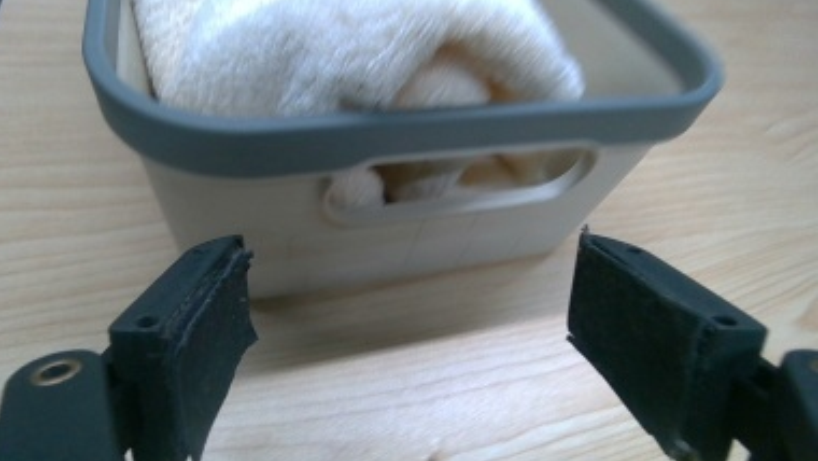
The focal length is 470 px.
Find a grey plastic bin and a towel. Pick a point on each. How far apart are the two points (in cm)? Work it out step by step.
Grey plastic bin: at (240, 171), depth: about 11.0 cm
Towel: at (268, 48), depth: about 11.7 cm
Gap across the image: about 3.2 cm
Depth gap = 11.7 - 11.0 = 0.7 cm
Total distance = sqrt(gap across the image^2 + depth gap^2) = sqrt(3.2^2 + 0.7^2) = 3.3 cm
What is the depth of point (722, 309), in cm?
6.9
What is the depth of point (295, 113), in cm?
11.7
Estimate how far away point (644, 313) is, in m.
0.078
